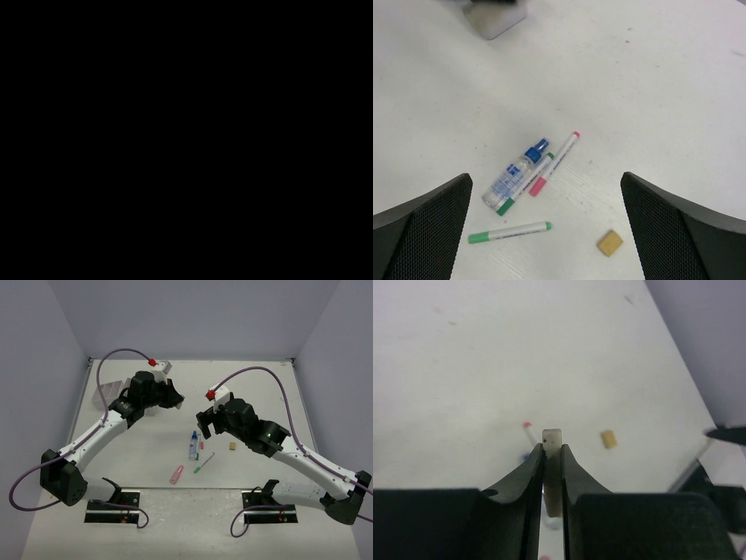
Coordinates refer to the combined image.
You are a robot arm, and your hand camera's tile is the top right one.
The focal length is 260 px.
Prompt: Test item: indicate whether the green marker at (509, 231) is located left or right of the gripper. Format: JSON
Response: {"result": "left"}

Prompt: What is the fingertip distance to the tan eraser at (610, 242)? Report lengths in cm. Format: JSON
Response: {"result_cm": 27.0}

Prompt: how far forward must the claw go to be level with the blue-capped bottle at (515, 176)
Report lengths in cm. Format: JSON
Response: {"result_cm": 12.2}

Prompt: What's the depth of the green marker at (509, 231) in this frame? Report lengths in cm. Format: JSON
Response: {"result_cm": 37.2}

Prompt: Find the left/right offset of the blue-capped bottle at (515, 176) relative to the tips of the gripper. Report lengths in cm. Format: JSON Use signs: + is right.
Response: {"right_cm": -4.8}

